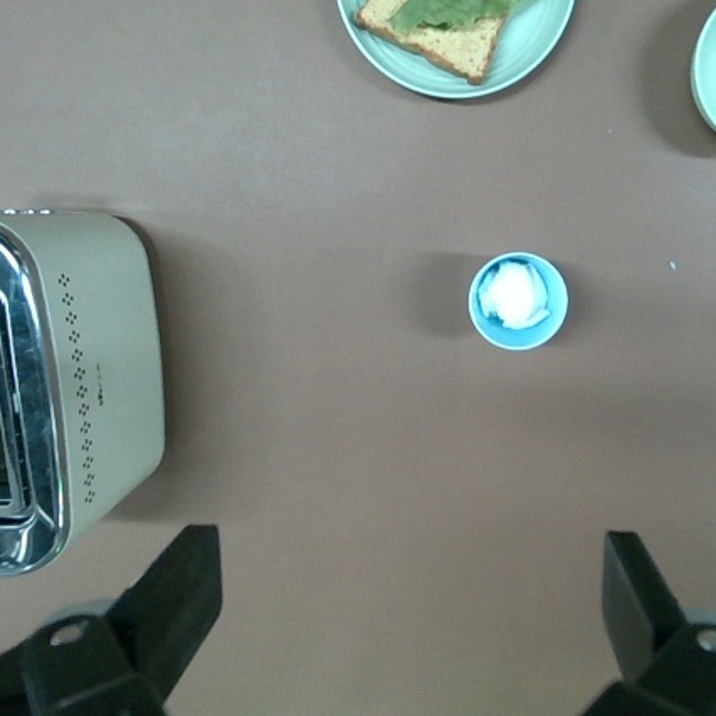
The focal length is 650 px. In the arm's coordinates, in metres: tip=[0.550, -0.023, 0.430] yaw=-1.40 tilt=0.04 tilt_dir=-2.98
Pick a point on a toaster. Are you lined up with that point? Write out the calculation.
Toaster: pixel (36, 367)
Where the gripper would land: (443, 327)
Offset right in the picture ≈ -0.266 m
Offset up in the picture ≈ 0.003 m
Picture right, in the arm's axes = (cos(yaw), sin(yaw)) = (cos(-1.40), sin(-1.40)) = (0.170, -0.985)
Picture up, in the arm's axes = (-sin(yaw), cos(yaw)) = (0.985, 0.170)
Move = offset right × picture right + offset up × picture up = -0.266 × (0.170, -0.985) + 0.003 × (0.985, 0.170) = (-0.042, 0.263) m
Goal = tip + move = (0.550, -0.023) + (-0.042, 0.263) = (0.508, 0.240) m
Distance to move = √((-0.042)² + 0.263²) = 0.266 m
Lined up (within 0.02 m)? 0.266 ≥ 0.02, so no
